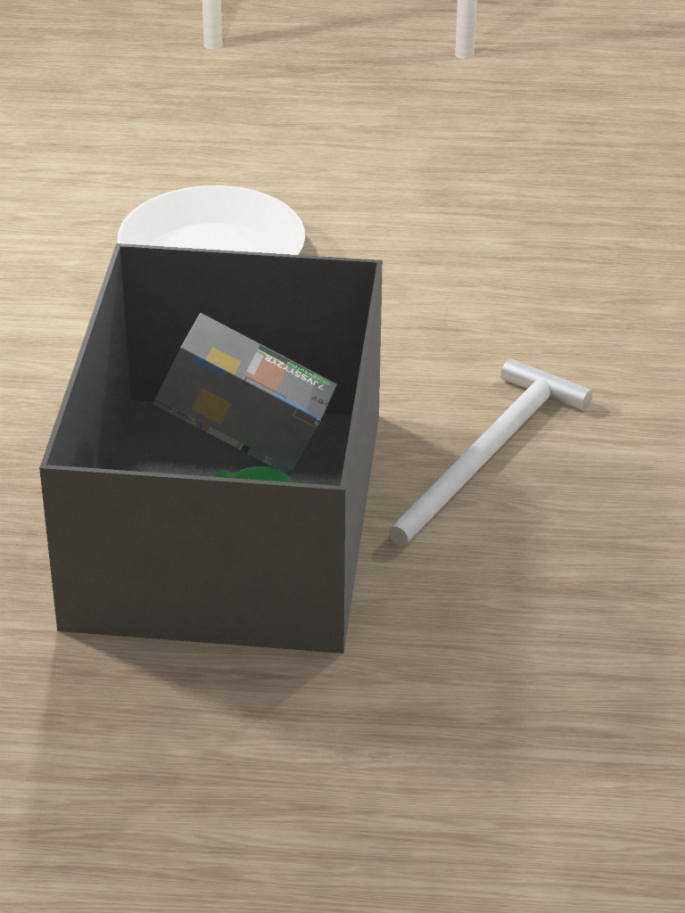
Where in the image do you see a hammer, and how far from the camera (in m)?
(491, 441), 2.402 m

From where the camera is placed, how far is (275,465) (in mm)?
2261

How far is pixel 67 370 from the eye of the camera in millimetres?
2542

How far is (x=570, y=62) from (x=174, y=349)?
1.00m

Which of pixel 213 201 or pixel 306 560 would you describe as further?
pixel 213 201

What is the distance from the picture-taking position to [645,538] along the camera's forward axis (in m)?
2.31

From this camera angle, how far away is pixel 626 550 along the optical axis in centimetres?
229.4

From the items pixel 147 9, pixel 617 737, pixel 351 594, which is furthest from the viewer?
pixel 147 9

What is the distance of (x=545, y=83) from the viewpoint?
3.10 m

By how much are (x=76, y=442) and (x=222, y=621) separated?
0.797ft

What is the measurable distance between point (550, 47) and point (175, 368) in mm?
1206

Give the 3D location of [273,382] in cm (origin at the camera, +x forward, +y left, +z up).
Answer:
(221.6, 7.3, 7.8)

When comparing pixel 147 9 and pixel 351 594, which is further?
pixel 147 9

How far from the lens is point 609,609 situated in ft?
7.29

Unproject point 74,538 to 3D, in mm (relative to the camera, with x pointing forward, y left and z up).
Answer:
(2106, 268, -83)

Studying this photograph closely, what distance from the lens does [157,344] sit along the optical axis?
243.7cm

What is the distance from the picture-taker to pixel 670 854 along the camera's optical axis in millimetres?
1963

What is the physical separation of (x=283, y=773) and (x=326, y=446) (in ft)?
1.66
